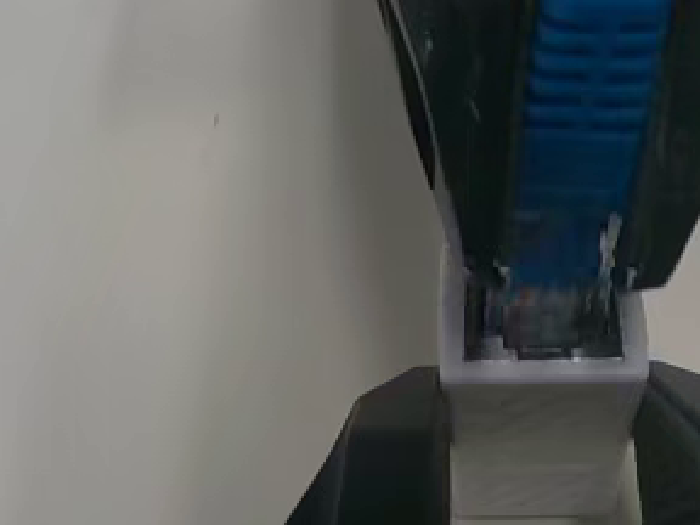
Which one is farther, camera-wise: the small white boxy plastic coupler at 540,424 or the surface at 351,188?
the surface at 351,188
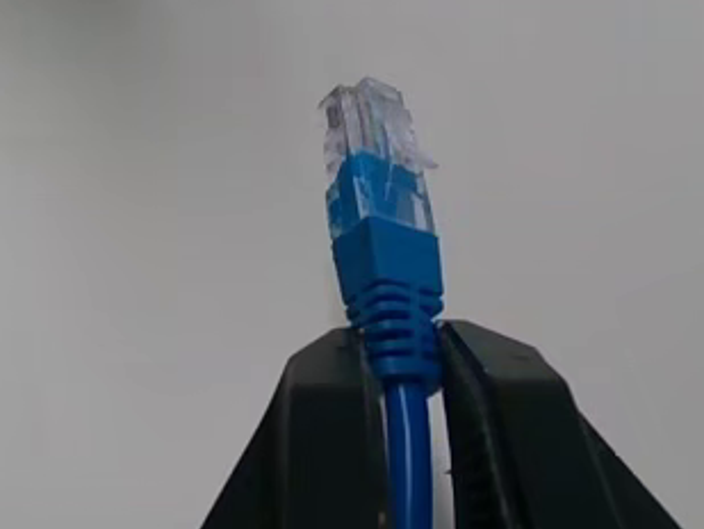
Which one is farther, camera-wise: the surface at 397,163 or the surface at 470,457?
the surface at 397,163
